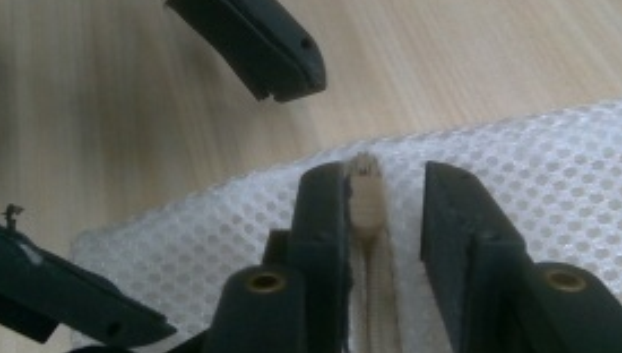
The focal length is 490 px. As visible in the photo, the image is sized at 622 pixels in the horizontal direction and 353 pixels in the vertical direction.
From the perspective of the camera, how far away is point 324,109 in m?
0.141

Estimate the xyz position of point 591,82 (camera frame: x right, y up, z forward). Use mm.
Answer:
(75, 25, 127)

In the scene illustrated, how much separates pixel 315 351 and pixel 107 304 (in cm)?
4.0

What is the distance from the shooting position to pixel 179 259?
124 mm

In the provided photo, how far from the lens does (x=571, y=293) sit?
0.060 meters

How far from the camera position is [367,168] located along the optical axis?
110mm

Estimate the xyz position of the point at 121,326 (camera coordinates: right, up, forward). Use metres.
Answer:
(-0.033, -0.026, 0.087)

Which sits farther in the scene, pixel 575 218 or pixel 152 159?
pixel 152 159

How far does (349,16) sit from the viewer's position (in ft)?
0.491

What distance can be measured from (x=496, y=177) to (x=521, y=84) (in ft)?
0.104

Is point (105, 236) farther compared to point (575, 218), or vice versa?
point (105, 236)

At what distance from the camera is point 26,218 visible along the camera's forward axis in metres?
0.149

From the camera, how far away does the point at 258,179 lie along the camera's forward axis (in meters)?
0.125

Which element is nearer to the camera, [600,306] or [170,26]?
[600,306]

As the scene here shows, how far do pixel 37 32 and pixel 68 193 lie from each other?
64 millimetres

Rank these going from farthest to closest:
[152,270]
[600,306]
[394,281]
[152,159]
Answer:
[152,159] → [152,270] → [394,281] → [600,306]

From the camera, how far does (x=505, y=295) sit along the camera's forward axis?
0.066 m

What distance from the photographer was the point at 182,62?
0.156 m

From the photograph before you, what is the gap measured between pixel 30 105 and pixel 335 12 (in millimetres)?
103

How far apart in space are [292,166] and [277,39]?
31 mm

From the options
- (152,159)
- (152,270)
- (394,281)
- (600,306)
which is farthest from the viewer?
(152,159)

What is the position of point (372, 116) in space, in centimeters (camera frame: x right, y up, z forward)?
(1.7, 1.7, 13.7)

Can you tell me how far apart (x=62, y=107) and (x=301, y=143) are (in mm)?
80
